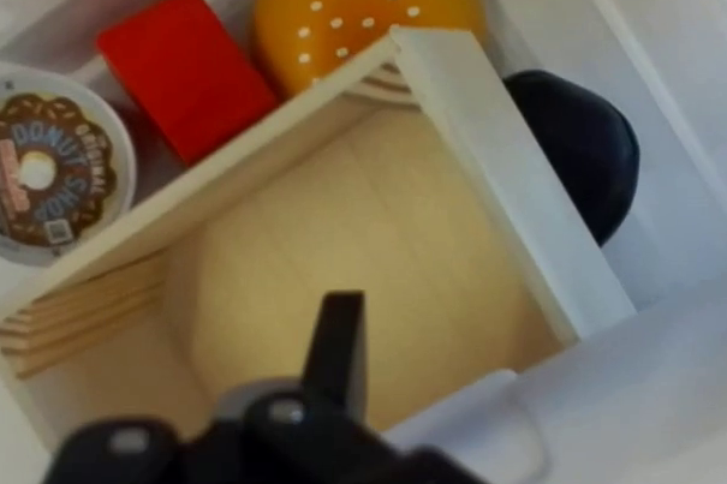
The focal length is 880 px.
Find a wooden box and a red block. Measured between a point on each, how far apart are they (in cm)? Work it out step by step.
Wooden box: at (382, 199), depth ≈ 24.2 cm
Red block: at (190, 79), depth ≈ 23.3 cm
Difference across the image ≈ 5.9 cm
Depth difference = 24.2 - 23.3 = 0.9 cm
Straight-line distance = sqrt(difference across the image^2 + depth difference^2) = sqrt(5.9^2 + 0.9^2) = 6.0 cm
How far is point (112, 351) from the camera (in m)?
0.226
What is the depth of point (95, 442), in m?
0.106
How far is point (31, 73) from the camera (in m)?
0.222
